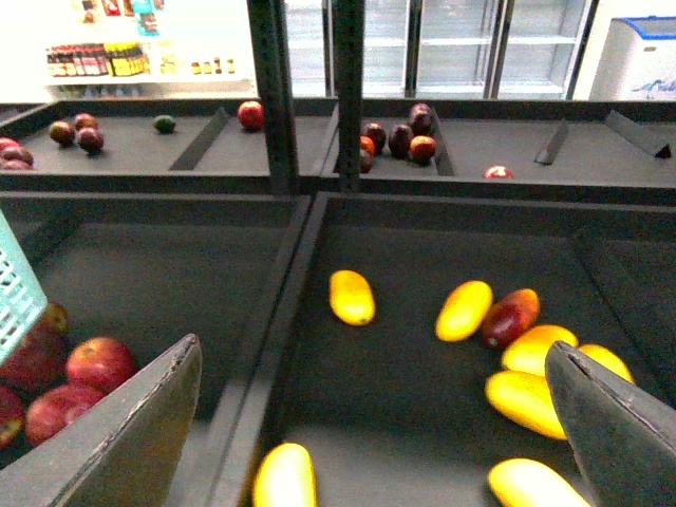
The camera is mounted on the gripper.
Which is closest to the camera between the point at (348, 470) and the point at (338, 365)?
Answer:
It looks like the point at (348, 470) is nearer.
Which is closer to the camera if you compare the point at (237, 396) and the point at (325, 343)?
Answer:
The point at (237, 396) is closer to the camera.
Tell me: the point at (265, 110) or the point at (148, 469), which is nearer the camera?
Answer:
The point at (148, 469) is closer.
